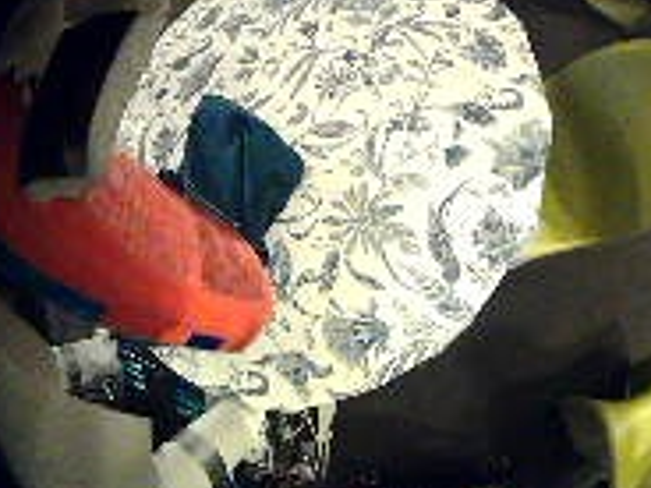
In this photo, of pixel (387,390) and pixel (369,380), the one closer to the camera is pixel (369,380).
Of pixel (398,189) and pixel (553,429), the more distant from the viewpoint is pixel (553,429).
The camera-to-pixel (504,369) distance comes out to 91.1 cm.
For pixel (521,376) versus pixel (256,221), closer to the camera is pixel (256,221).
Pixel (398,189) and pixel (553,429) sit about 144.0 cm from each other.
